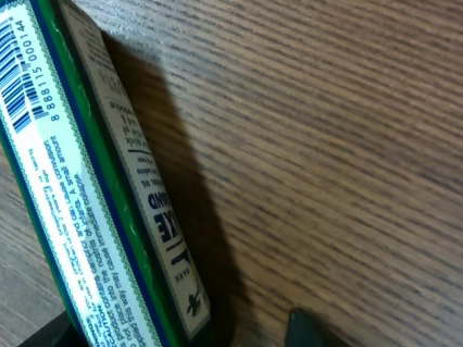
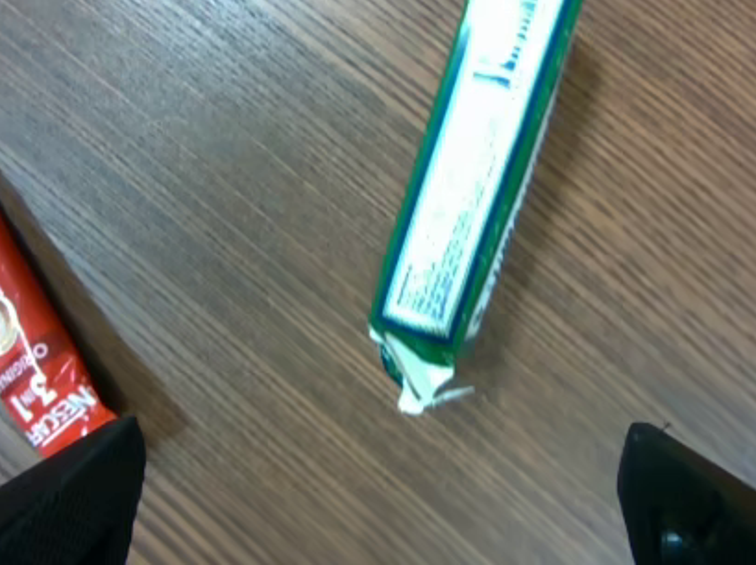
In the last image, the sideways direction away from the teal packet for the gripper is left.
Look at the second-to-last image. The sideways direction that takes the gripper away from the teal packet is right.
